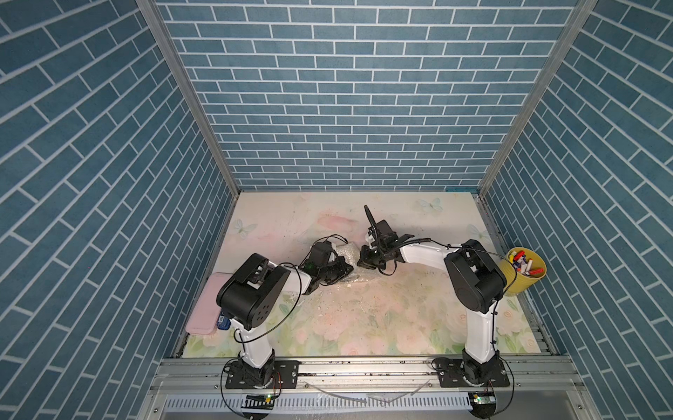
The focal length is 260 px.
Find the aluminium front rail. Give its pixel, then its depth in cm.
(172, 374), 76.1 cm
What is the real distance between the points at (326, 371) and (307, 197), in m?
0.72
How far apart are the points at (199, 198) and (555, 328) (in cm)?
131.7
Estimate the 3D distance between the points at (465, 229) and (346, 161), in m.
0.59
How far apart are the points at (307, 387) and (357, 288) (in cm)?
33.0
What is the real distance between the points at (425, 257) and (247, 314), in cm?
42.2
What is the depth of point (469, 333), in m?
0.63
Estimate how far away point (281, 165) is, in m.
1.16
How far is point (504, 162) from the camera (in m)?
1.11
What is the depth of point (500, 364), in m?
0.77
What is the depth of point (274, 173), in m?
1.19
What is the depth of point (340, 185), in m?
1.25
